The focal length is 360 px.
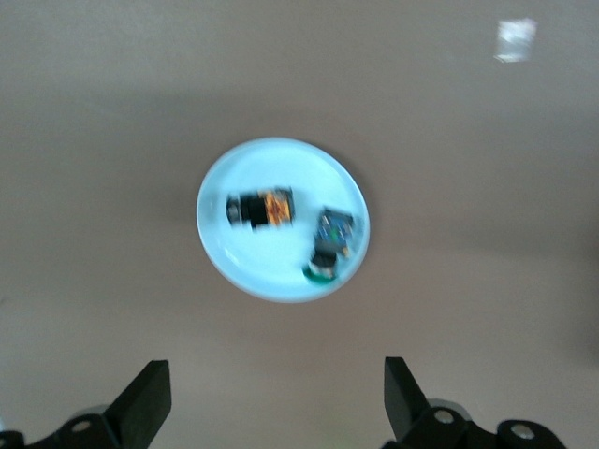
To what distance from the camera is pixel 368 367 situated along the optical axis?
468 millimetres

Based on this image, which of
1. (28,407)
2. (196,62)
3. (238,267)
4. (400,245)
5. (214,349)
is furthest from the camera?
(28,407)

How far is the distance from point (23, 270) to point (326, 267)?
401 mm

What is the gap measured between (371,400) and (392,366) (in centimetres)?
40.0

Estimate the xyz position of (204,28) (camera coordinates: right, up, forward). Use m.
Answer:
(-0.091, 0.186, 0.334)

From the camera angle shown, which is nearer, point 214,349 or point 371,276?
point 371,276

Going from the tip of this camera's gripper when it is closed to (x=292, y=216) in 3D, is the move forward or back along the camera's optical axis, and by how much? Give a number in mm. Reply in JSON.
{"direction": "forward", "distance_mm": 213}

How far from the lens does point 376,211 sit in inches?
15.18

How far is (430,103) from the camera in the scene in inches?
13.28

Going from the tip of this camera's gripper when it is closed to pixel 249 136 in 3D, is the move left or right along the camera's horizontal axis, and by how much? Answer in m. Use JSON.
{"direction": "left", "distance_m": 0.044}

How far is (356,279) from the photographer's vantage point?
1.379 ft

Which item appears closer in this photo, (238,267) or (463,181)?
(463,181)

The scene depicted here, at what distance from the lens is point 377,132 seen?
0.354 meters

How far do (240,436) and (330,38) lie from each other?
552 millimetres

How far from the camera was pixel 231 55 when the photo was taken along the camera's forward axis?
13.44 inches

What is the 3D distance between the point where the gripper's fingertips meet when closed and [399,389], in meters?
0.059

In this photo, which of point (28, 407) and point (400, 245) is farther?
point (28, 407)

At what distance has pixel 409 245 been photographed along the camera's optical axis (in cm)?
39.6

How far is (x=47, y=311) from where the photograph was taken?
497 mm

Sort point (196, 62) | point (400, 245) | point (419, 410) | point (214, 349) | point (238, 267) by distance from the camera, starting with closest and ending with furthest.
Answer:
point (419, 410) → point (196, 62) → point (400, 245) → point (238, 267) → point (214, 349)

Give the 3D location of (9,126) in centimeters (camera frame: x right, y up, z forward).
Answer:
(-32.1, 11.2, 39.4)

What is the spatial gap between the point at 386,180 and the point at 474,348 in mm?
241

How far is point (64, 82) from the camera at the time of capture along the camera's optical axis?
36.9cm

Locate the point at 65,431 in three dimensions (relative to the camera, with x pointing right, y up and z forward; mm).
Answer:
(-66, -57, 101)

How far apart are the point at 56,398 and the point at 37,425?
0.080 m

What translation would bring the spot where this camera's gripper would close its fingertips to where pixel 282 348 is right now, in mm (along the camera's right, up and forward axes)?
(-16, -94, 309)

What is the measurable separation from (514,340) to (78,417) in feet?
1.504
